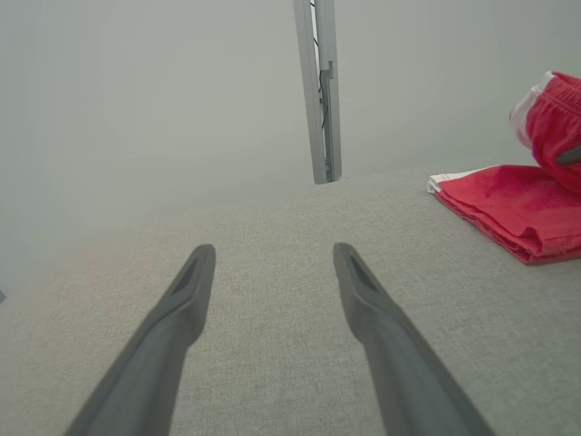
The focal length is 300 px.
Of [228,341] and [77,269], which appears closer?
[228,341]

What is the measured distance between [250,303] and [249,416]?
0.289 ft

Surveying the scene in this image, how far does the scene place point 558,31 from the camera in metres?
0.64

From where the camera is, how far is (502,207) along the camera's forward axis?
27.6 centimetres

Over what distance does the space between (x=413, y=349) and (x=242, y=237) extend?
288 millimetres

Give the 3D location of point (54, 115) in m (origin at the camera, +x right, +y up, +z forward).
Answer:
(-0.523, 0.229, 0.631)

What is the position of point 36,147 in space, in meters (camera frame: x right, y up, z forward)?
(-0.592, 0.166, 0.659)

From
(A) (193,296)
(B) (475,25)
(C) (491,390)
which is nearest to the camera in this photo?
(A) (193,296)

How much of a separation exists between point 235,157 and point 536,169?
0.57 metres

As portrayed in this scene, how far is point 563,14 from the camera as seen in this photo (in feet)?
2.05

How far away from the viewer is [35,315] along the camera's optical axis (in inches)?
11.27

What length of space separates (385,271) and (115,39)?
676mm

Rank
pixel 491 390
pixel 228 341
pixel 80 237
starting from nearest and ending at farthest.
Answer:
1. pixel 491 390
2. pixel 228 341
3. pixel 80 237

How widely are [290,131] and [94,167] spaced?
480 millimetres

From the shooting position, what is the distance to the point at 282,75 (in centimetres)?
64.3

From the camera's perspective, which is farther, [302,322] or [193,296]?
[302,322]

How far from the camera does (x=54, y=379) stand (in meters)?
0.21

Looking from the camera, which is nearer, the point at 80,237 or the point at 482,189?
the point at 482,189

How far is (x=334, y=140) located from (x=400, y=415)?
710mm

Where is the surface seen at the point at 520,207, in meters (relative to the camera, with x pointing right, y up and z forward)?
(0.208, 0.010, 0.269)

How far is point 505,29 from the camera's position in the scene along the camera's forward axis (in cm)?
63.5

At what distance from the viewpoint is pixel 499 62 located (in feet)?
2.18

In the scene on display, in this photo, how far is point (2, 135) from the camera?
63.7cm
